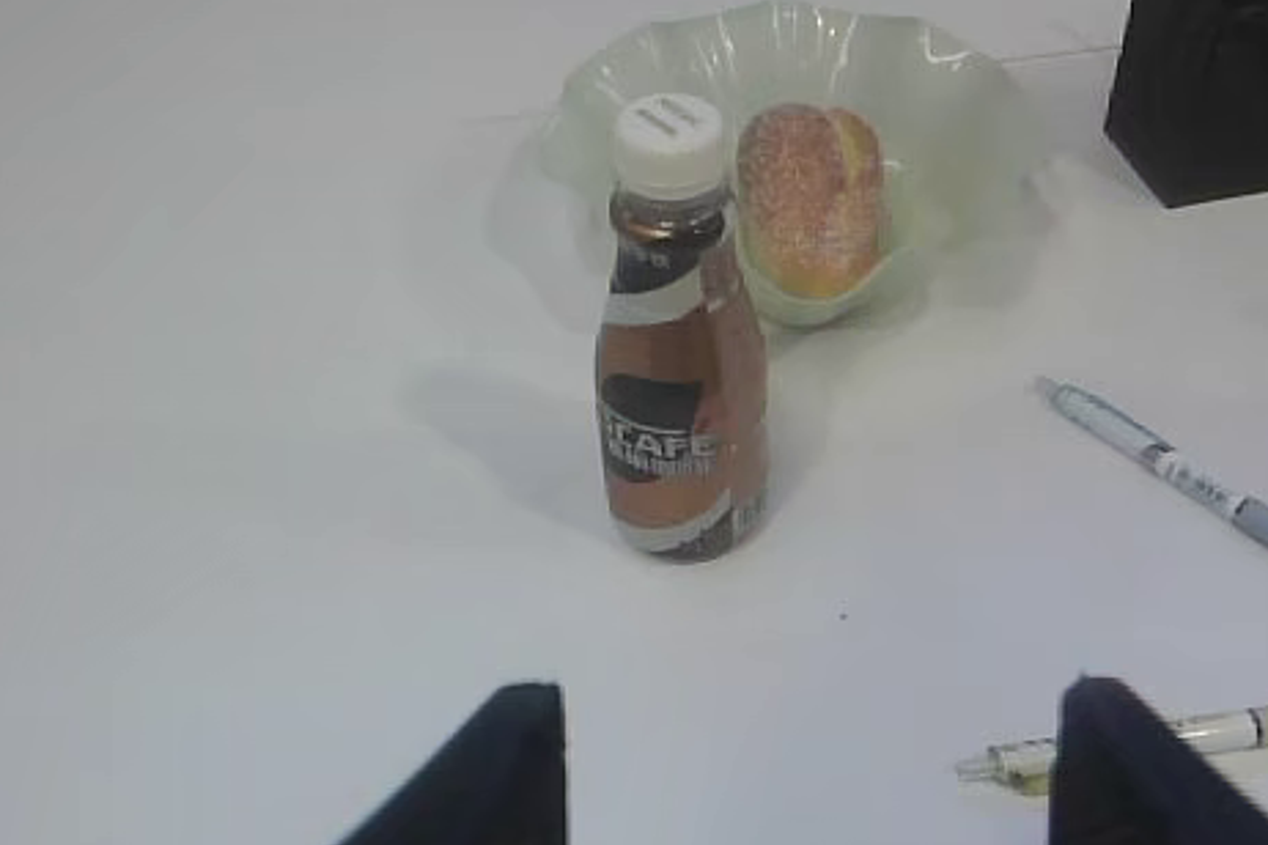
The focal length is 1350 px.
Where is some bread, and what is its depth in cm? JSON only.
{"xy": [811, 171], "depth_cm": 54.8}
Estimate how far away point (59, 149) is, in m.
0.659
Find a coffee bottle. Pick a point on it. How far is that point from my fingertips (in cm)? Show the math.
Where the fingertips would meet: at (810, 777), depth: about 12.0 cm
Coffee bottle: at (682, 344), depth: about 41.2 cm
Forward = object depth - fingertip depth = 41.2 - 12.0 = 29.2 cm
Right of the fingertips: about -3.4 cm
Down from the fingertips: about -5.6 cm
Straight-line distance = sqrt(forward^2 + right^2 + down^2) = sqrt(29.2^2 + (-3.4)^2 + (-5.6)^2) = 29.9 cm
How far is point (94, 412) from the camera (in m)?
0.530
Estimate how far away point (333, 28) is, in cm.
74.6
